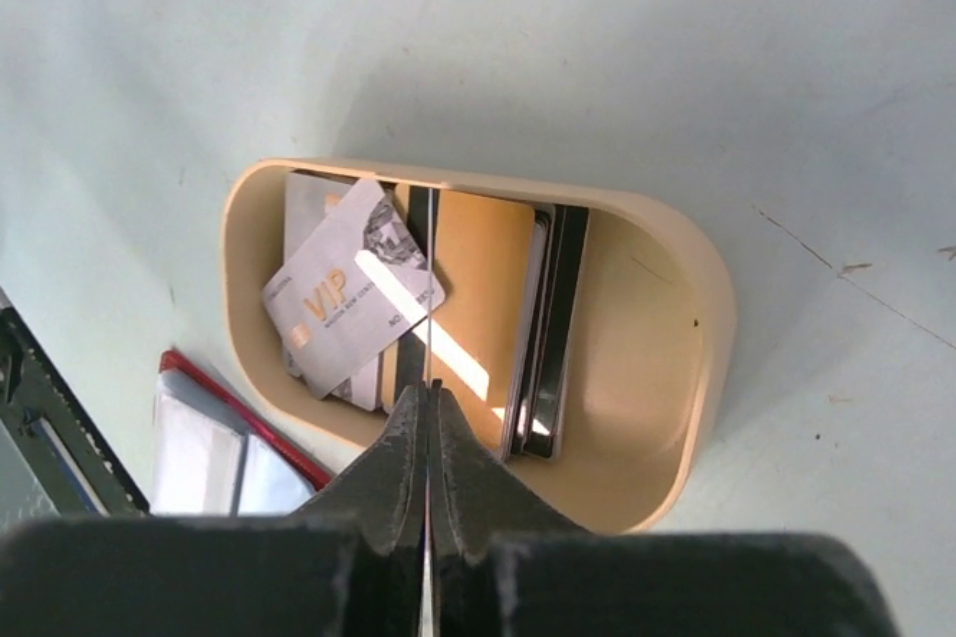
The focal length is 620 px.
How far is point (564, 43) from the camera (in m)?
0.195
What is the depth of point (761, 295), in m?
0.179
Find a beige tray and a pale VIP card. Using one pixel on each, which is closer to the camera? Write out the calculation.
Beige tray: at (651, 338), depth ≈ 19.4 cm
Pale VIP card: at (338, 319), depth ≈ 24.3 cm
Comparison: 19.4 < 24.3
Closer to the camera: beige tray
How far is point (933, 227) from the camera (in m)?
0.152
